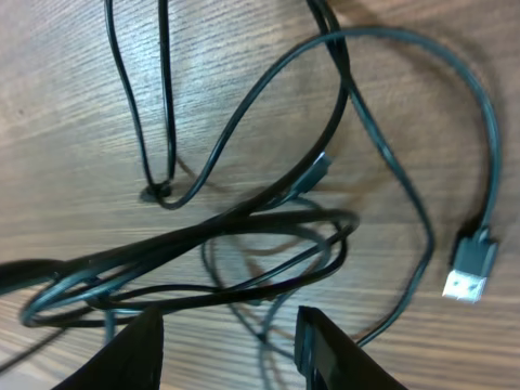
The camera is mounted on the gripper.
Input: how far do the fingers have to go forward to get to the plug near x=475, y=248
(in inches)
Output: Around 2.0 inches.
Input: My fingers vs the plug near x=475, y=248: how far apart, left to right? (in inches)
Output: Right: 3.9 inches.
